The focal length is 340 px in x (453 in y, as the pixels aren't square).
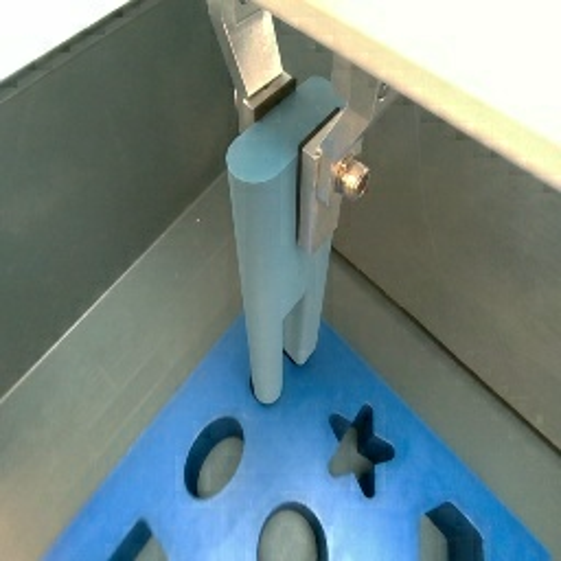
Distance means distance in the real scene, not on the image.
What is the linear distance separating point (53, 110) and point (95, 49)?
4.7 centimetres

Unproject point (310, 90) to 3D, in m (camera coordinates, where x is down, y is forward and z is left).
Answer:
(-0.056, 0.135, -0.014)

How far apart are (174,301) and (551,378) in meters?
0.325

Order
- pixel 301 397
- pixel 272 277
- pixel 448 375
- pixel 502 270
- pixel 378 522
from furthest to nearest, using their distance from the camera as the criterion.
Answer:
pixel 448 375
pixel 502 270
pixel 301 397
pixel 378 522
pixel 272 277

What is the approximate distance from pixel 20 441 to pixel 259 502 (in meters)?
0.207

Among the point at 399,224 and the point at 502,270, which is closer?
the point at 502,270

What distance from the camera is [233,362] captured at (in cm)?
25.4

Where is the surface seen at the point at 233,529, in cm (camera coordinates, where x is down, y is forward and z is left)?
(11.6, 21.1, 2.5)

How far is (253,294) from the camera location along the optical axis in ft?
0.523

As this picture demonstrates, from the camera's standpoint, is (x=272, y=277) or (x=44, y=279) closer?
(x=272, y=277)

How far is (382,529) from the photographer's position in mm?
212

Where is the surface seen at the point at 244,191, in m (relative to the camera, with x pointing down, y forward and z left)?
(-0.023, 0.121, 0.011)

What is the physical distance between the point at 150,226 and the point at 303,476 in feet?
0.773

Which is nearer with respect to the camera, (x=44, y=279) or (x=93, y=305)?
(x=44, y=279)

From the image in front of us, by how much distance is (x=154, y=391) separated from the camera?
294mm

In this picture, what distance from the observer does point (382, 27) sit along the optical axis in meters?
0.069

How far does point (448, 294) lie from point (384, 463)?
136 millimetres

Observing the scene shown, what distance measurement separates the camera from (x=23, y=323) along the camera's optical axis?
0.934ft

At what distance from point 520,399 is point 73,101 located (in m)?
0.400

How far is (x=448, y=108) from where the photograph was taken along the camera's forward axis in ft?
0.216

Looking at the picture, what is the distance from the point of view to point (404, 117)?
0.300m

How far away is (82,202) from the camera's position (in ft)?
0.950

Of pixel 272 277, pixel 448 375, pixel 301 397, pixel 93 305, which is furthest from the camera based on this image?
pixel 93 305
